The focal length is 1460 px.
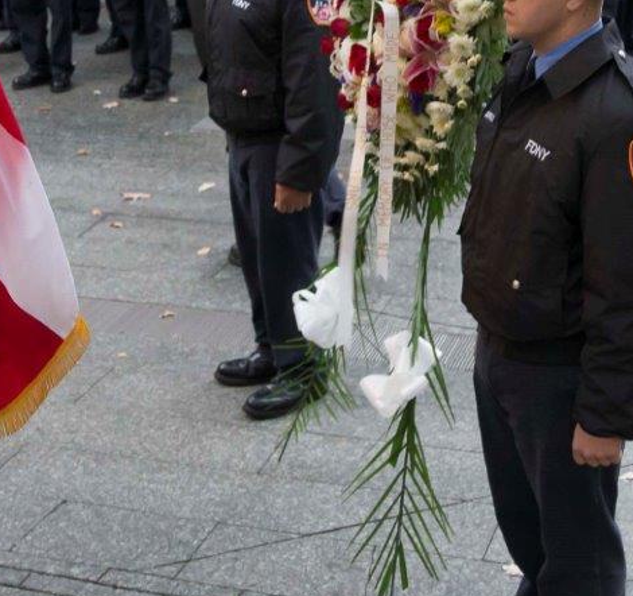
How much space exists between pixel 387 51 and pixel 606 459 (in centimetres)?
118

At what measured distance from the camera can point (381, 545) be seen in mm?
4694

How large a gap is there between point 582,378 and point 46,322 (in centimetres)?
137

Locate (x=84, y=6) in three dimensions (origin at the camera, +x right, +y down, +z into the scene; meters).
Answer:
(-2.06, -2.59, 13.05)

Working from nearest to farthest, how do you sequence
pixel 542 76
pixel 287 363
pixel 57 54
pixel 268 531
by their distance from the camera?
1. pixel 542 76
2. pixel 268 531
3. pixel 287 363
4. pixel 57 54

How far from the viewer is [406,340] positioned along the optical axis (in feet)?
13.0

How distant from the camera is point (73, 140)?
31.8ft

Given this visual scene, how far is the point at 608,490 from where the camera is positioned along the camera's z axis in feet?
11.9

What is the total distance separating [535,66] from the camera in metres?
3.36

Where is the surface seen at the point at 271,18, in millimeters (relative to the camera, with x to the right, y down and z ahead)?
(-166, -1026, 5353)

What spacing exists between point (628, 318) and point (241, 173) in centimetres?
283

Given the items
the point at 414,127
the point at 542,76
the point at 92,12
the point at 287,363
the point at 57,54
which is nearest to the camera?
the point at 542,76

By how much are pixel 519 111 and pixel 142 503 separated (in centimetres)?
233

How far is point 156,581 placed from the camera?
457 centimetres

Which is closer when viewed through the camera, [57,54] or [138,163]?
[138,163]

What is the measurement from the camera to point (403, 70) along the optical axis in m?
3.75

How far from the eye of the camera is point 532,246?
3277 mm

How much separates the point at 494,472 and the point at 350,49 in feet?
3.95

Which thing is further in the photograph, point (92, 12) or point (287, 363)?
point (92, 12)

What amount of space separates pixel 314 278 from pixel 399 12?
2246mm

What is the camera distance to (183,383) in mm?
6081

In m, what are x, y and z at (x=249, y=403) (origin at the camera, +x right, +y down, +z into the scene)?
(-0.26, 0.41, 5.73)

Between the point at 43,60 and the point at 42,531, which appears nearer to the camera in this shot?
the point at 42,531
